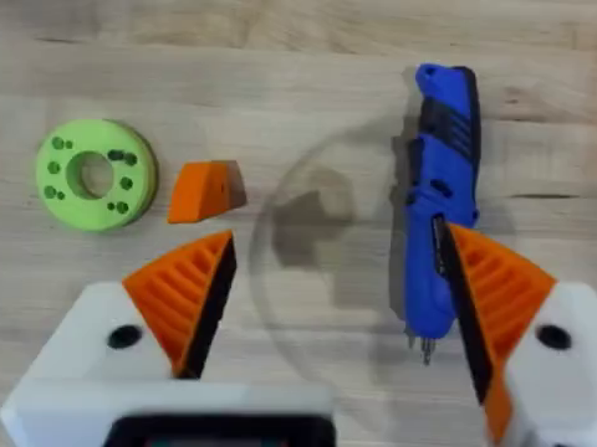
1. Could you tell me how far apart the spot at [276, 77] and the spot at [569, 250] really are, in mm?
Roughly 277 millimetres in a straight line.
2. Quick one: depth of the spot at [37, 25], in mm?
The depth is 373 millimetres.
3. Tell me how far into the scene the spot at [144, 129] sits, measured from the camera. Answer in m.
The spot at [144, 129] sits about 0.377 metres away.
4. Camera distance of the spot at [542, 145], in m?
Roughly 0.353 metres from the viewpoint.
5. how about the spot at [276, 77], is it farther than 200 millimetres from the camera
yes
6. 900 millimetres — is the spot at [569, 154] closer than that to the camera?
yes
